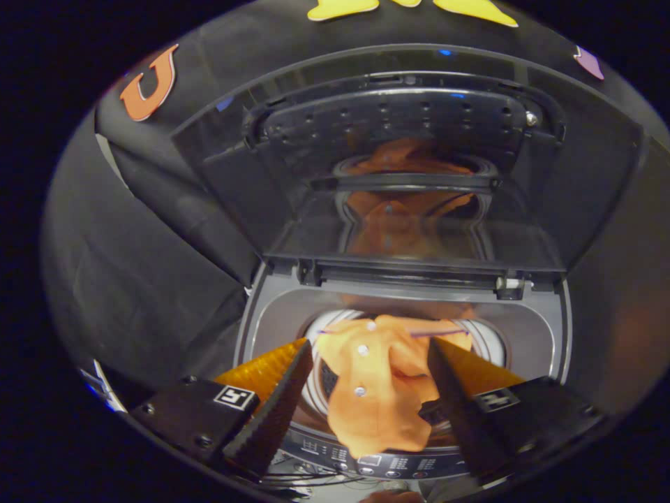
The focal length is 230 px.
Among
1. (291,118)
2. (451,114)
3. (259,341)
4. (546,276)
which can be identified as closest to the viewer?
(451,114)

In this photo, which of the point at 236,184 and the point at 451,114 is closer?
the point at 451,114

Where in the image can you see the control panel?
(370, 461)

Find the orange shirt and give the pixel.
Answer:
(376, 390)

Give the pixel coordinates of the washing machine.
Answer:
(405, 327)

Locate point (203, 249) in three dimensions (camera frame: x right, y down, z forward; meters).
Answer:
(-0.554, -0.014, 0.816)

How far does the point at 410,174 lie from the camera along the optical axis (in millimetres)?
121

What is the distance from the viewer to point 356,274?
0.249 m

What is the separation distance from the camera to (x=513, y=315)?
0.177 metres

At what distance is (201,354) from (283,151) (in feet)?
4.085

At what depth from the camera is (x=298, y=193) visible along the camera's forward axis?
6.47 inches

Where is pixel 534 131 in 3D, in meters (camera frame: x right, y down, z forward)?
(0.100, -0.077, 0.064)

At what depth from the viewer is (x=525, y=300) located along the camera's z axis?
0.164 m

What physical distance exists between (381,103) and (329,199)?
0.090m

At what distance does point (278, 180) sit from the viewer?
0.516ft

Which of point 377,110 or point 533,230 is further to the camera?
point 533,230

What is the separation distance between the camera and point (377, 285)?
233 millimetres

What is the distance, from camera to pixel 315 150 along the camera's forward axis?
4.84 inches

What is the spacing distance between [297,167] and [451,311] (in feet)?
0.719

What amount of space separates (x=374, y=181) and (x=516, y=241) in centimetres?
12.9
